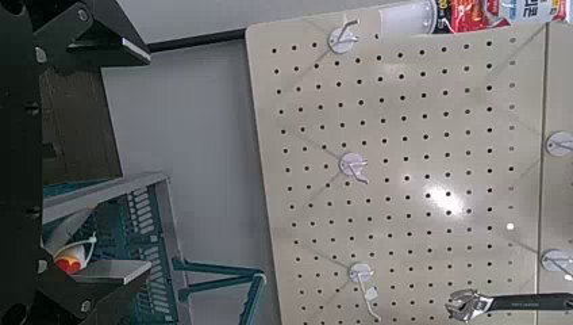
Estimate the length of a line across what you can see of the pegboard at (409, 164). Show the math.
Physical size ≈ 39.7 cm
Opposite edges: (262, 167), (541, 163)
Apparent size = √((541 - 262)² + (167 - 163)²) = 279 px
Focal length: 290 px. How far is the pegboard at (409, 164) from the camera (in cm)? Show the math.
Distance = focal length × physical size / apparent size = 290 × 39.7 / 279 = 41.3 cm
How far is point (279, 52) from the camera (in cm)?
42.0
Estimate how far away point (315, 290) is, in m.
0.474
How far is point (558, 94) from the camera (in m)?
0.393
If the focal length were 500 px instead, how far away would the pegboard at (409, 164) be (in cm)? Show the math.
Distance = focal length × physical size / apparent size = 500 × 39.7 / 279 = 71.1 cm
